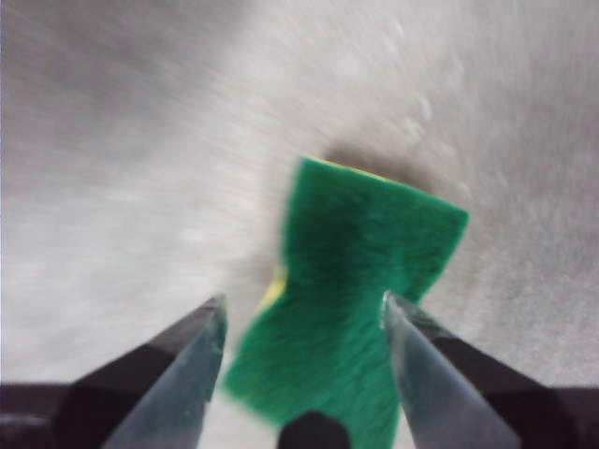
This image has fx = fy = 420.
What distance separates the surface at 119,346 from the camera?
199 millimeters
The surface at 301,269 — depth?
164 millimeters
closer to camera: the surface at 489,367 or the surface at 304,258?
the surface at 489,367
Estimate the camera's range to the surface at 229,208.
199 millimeters
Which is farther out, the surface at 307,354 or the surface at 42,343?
the surface at 42,343
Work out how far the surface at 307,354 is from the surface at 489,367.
85 millimeters
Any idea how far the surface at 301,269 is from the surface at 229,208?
55 millimeters
